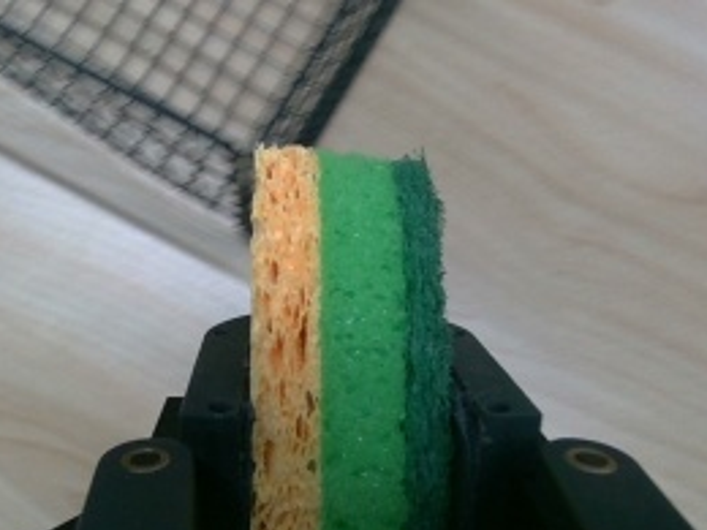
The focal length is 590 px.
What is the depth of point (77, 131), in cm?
23.7
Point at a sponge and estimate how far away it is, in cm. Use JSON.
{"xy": [346, 330], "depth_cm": 7.6}
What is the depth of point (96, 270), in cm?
22.7
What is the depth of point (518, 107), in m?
0.24
